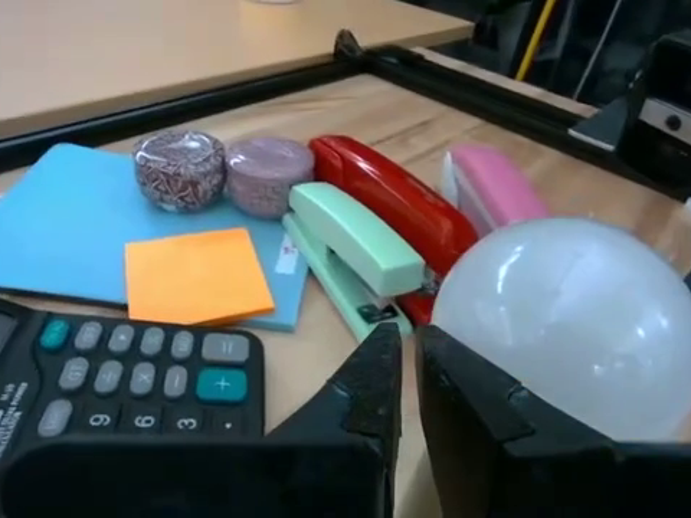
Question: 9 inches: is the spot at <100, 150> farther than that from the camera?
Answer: Yep

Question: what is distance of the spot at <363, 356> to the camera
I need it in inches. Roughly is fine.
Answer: 3 inches

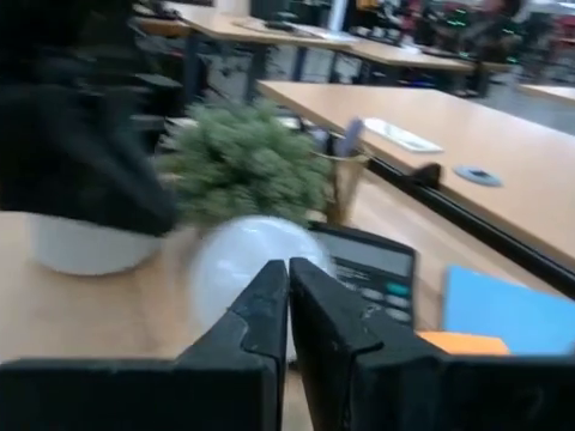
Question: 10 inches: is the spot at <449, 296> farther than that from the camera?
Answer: Yep

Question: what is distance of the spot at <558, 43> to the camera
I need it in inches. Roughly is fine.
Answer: 141 inches

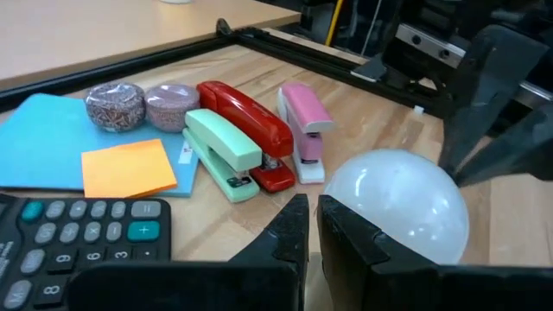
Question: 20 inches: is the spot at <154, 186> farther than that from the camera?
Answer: Nope

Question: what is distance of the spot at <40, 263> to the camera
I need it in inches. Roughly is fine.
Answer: 7 inches

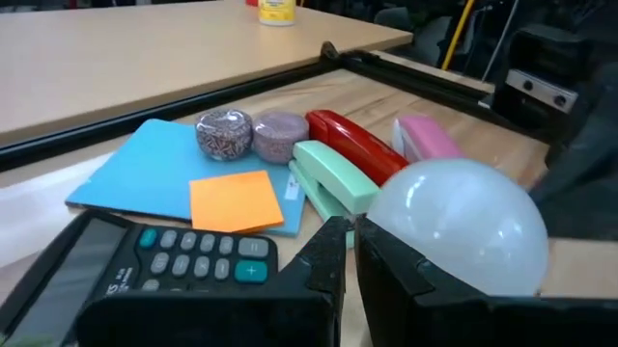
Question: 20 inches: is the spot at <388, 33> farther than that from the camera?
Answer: Yep

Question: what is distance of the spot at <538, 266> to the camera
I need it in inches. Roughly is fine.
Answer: 4 inches

